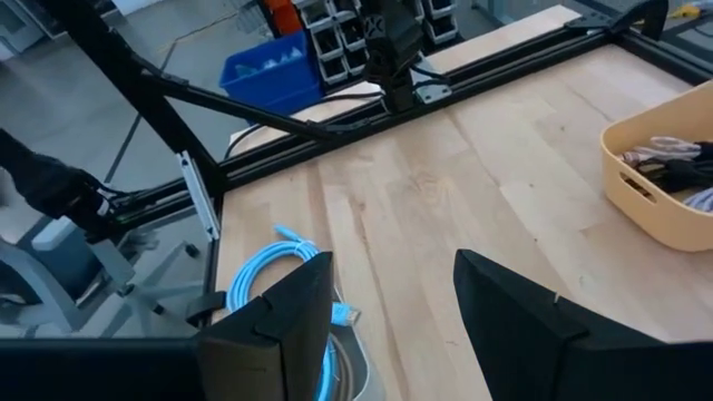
**Does the TCP fall short of the yellow bin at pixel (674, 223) after 4 inches along its heading?**
yes

**Which way, and how far, should the hand shift sideways to be centered on the yellow bin? Roughly is fine.**
11 inches right

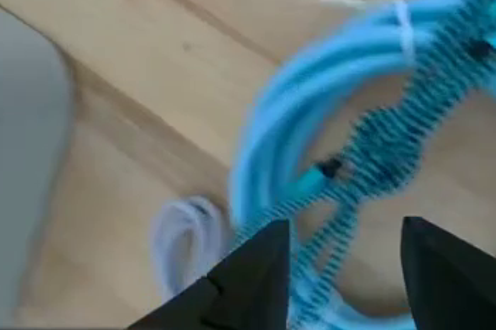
**Does the TCP fall short of the knot at pixel (387, 139) after 2 inches along its heading?**
no

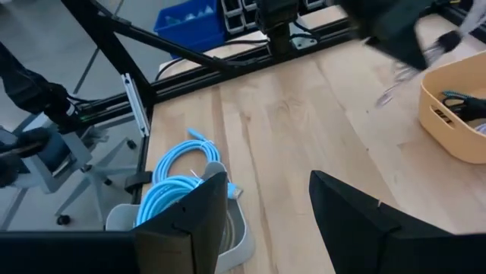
**Does the TCP fall short of the yellow bin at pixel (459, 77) after 27 inches along its heading?**
no

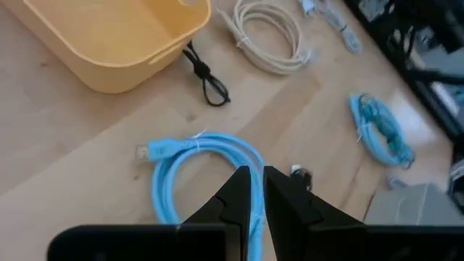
**Does the TCP fall short of the black strap after 4 inches along its heading?**
yes

